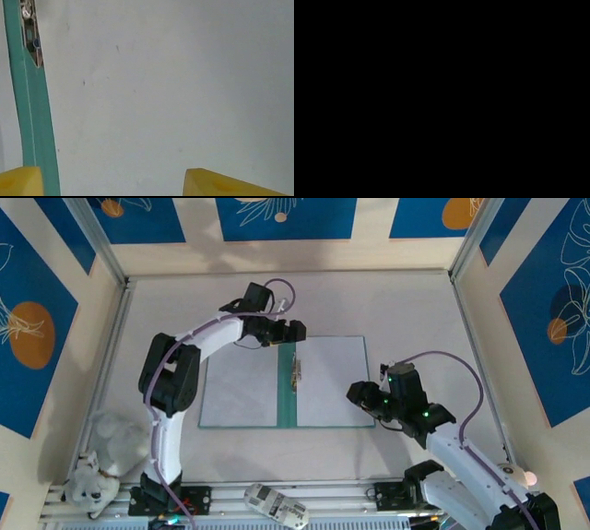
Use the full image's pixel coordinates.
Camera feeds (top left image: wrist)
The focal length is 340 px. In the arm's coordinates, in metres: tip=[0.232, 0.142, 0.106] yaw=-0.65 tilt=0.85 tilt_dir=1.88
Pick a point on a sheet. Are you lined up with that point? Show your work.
Sheet: pixel (206, 28)
Spot straight below the gripper: (248, 130)
Gap right in the picture ≈ -0.023 m
Gap up in the picture ≈ 0.050 m
Picture right, in the arm's axes = (cos(yaw), sin(yaw)) = (cos(-0.65), sin(-0.65)) = (0.796, -0.605)
Picture up, in the arm's axes = (-sin(yaw), cos(yaw)) = (0.605, 0.796)
Move = gap right * picture right + gap up * picture up = -0.023 * (0.796, -0.605) + 0.050 * (0.605, 0.796) = (0.012, 0.054) m
Target = tip + move = (0.232, 0.142) + (0.012, 0.054) = (0.244, 0.196) m
Length of the move = sqrt(0.012^2 + 0.054^2) = 0.055 m
Lined up (within 0.02 m)? 0.055 >= 0.02, so no
